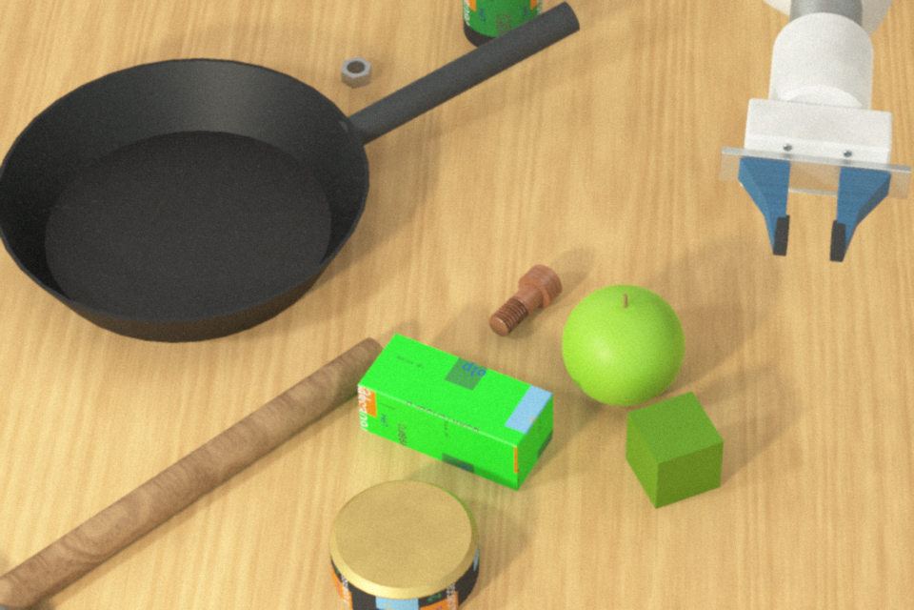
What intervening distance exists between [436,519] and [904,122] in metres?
0.478

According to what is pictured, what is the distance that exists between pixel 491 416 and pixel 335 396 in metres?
0.105

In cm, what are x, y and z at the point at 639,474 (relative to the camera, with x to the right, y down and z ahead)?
(10.8, 10.0, 153.1)

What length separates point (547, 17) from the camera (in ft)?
5.613

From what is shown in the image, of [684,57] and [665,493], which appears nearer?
[665,493]

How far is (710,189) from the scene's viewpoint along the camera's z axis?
1701mm

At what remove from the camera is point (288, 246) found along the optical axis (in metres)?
1.668

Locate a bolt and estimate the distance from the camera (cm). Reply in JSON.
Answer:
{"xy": [526, 299], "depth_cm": 161.1}

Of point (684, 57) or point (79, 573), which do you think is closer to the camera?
point (79, 573)

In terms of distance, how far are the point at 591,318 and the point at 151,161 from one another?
13.95 inches

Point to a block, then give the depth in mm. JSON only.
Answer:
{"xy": [674, 450], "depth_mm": 1496}

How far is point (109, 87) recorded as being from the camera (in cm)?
172.3

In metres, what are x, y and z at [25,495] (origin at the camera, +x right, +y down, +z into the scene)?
(-0.256, 0.113, 1.538)

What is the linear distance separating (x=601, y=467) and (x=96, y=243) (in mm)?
370

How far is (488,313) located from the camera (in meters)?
1.630

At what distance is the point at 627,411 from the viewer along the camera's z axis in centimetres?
157.3

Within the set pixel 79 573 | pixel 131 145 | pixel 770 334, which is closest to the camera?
pixel 79 573

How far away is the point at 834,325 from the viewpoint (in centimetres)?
161.7

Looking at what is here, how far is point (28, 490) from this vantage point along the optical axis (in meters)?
1.541
